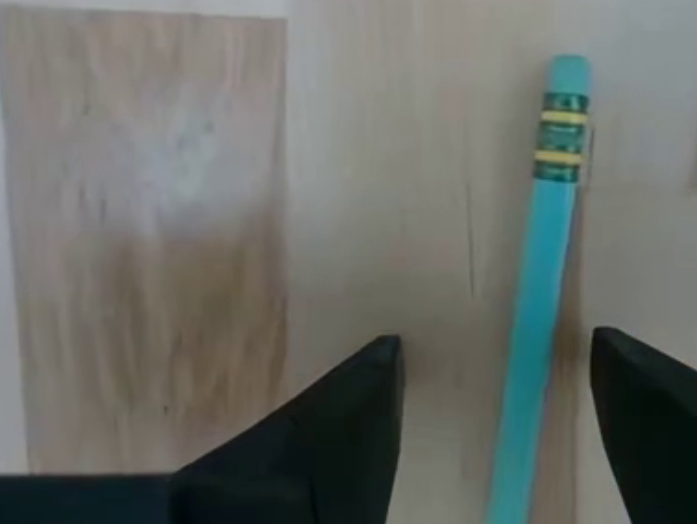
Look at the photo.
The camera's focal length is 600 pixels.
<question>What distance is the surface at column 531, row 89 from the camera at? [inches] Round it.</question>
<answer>roughly 4 inches</answer>
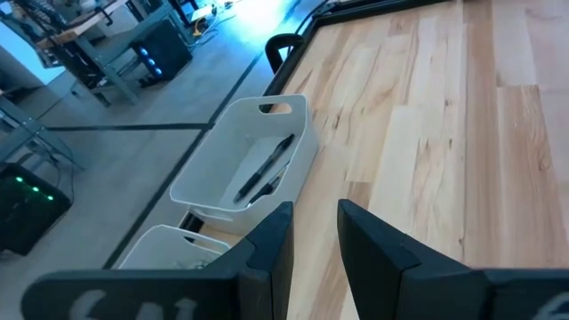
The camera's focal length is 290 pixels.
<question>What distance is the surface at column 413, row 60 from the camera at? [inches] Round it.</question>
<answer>roughly 20 inches</answer>
